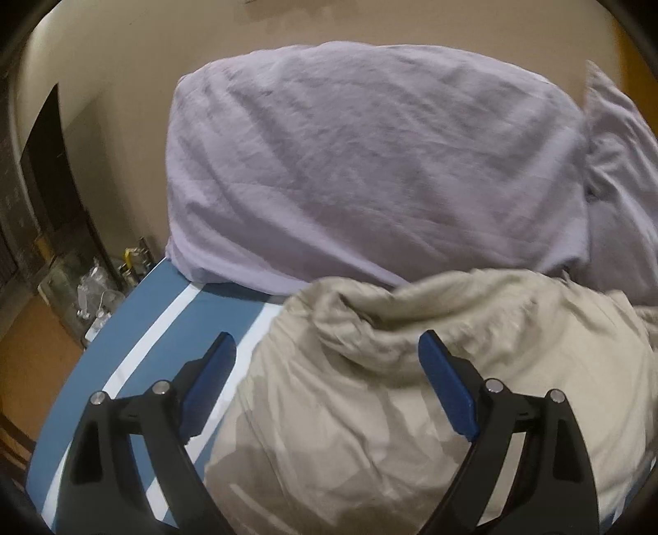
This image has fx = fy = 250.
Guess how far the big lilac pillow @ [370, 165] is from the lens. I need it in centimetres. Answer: 21.9 centimetres
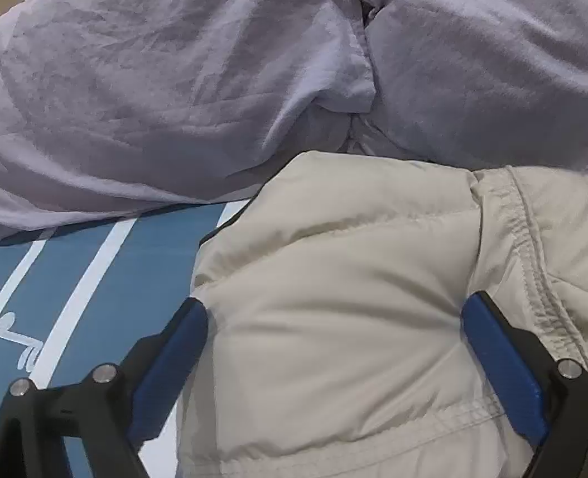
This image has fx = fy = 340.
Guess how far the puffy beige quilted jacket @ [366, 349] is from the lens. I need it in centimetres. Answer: 9.8 centimetres
